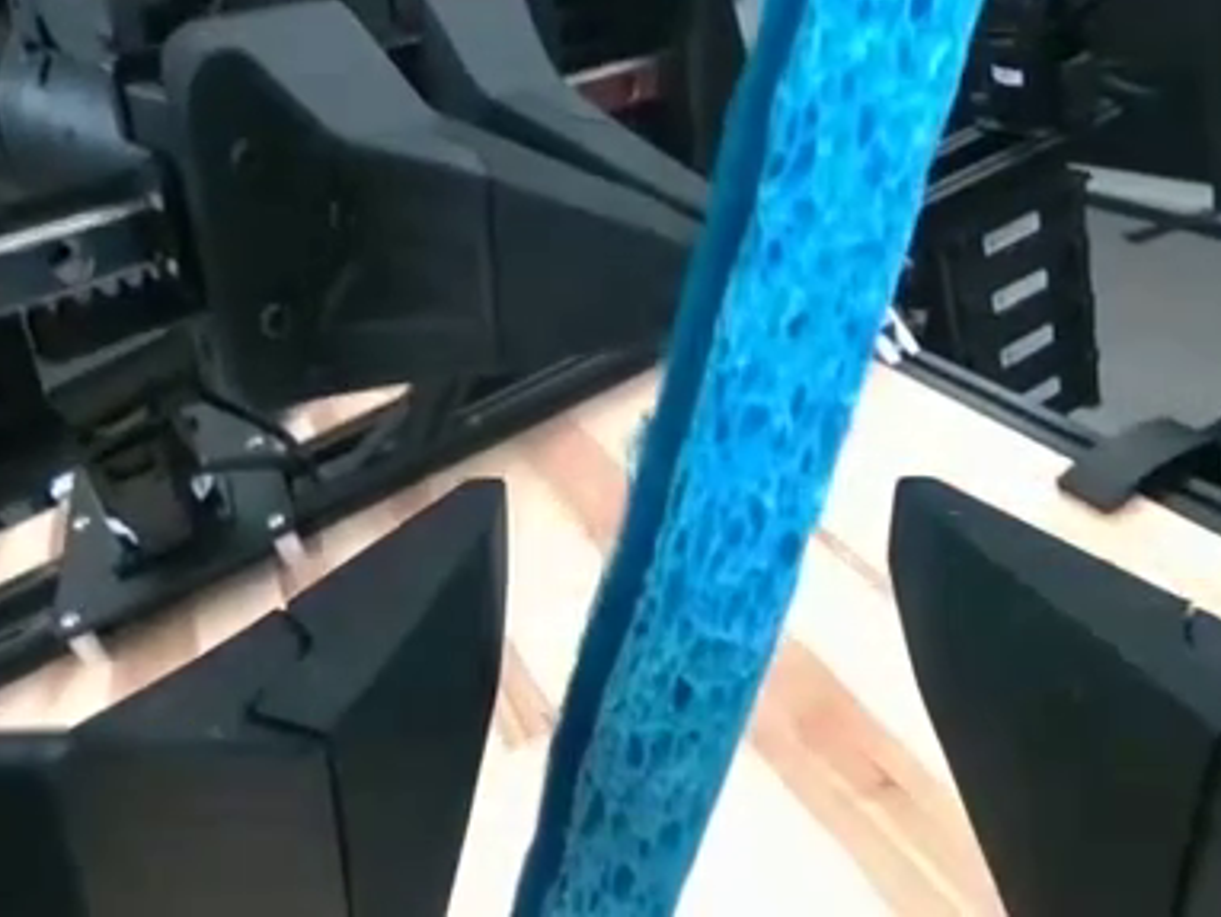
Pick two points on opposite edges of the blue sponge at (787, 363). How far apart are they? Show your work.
Actual span ~ 1.6 cm
Opposite edges: (677, 332), (861, 384)
Span in the image = sqrt((861 - 677)**2 + (384 - 332)**2) = 191 px
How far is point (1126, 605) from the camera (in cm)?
7.5
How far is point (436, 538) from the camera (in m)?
0.088
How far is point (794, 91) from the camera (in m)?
0.079
